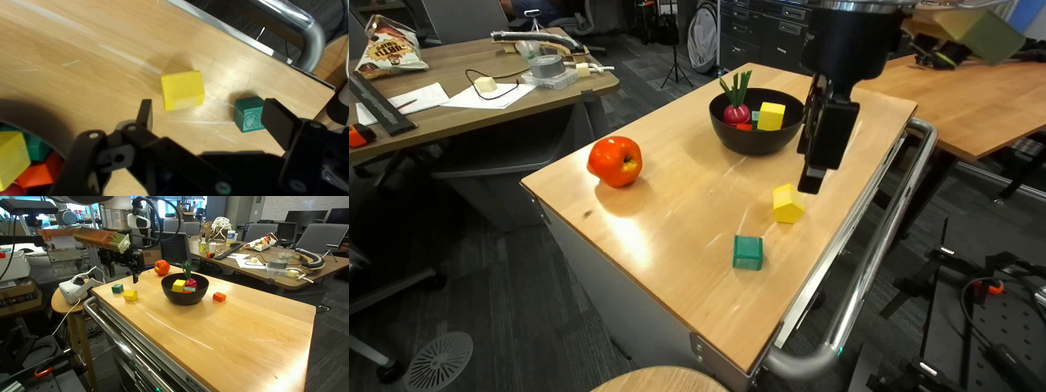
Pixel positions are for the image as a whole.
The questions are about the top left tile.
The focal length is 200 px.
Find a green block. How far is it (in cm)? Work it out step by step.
Location: (249, 114)
Edge pixels: (248, 97), (249, 131)
Apparent span = sqrt((249 - 248)^2 + (131 - 97)^2) = 34 px
Actual span ≈ 4.2 cm
Distance from the camera = focal length * actual span / apparent span = 200 * 4.2 / 34 = 24.7 cm
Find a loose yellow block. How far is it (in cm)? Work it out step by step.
Location: (182, 90)
Edge pixels: (162, 93), (204, 87)
Apparent span = sqrt((204 - 162)^2 + (93 - 87)^2) = 42 px
Actual span ≈ 4.1 cm
Distance from the camera = focal length * actual span / apparent span = 200 * 4.1 / 42 = 19.5 cm
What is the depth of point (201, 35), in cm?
20.7
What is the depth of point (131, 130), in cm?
11.0
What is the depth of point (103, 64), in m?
0.206
